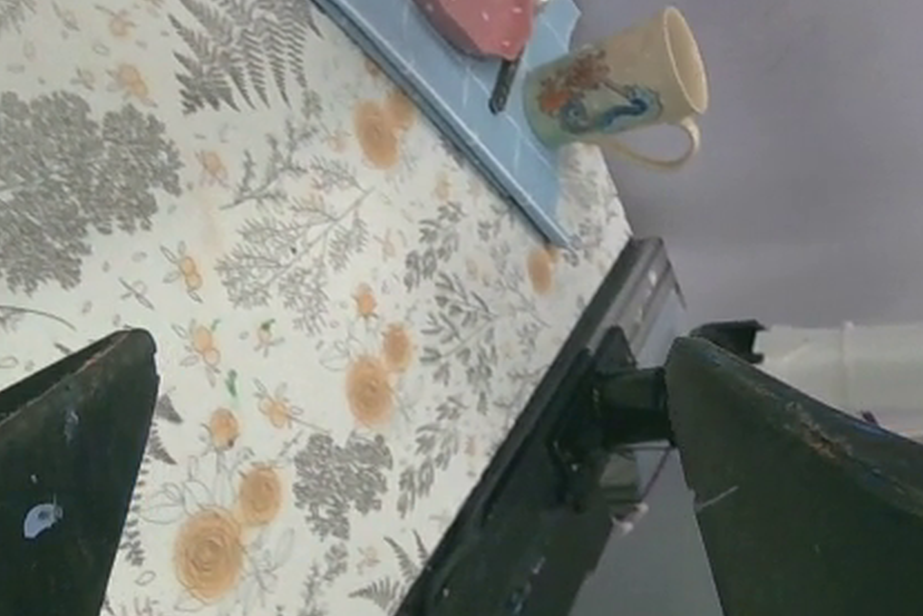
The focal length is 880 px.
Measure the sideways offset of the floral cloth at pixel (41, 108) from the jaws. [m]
left by 0.163

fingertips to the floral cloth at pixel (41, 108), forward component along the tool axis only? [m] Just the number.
0.206

